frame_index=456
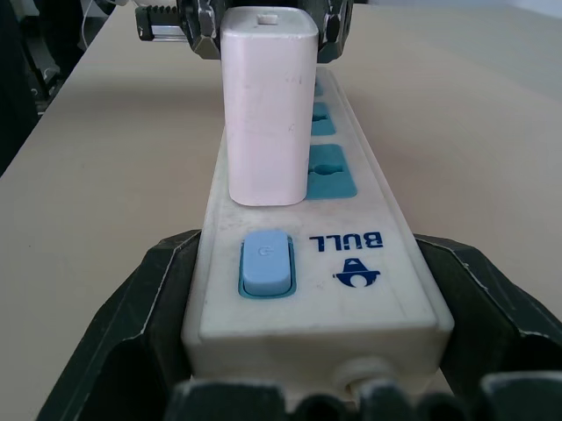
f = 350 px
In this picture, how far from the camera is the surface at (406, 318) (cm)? 6.8
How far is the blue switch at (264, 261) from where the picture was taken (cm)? 7.7
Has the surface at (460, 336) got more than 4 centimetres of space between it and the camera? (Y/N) Y
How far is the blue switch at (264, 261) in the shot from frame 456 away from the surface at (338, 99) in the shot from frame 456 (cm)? 10.5
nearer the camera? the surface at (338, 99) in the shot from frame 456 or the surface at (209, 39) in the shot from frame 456 surface at (209, 39) in the shot from frame 456
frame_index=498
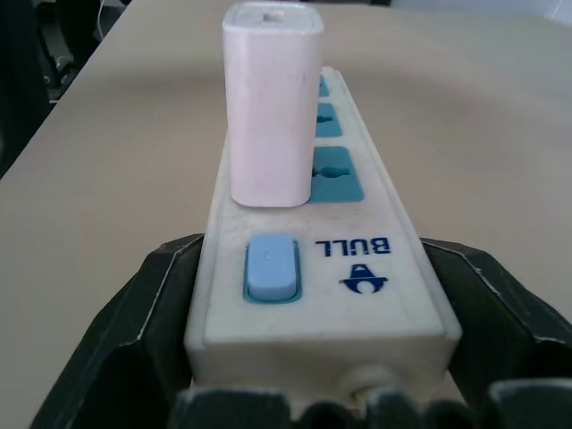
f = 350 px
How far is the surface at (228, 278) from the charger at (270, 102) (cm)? 3.9
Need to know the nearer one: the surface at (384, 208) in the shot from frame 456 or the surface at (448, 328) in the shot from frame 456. surface at (448, 328) in the shot from frame 456
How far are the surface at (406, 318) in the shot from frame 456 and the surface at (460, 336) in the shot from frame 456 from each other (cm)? 1.2
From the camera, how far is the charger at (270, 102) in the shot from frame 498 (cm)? 7.7
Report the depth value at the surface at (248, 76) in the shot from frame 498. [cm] 7.4
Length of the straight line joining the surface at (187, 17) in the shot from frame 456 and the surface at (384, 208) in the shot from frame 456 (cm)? 7.0
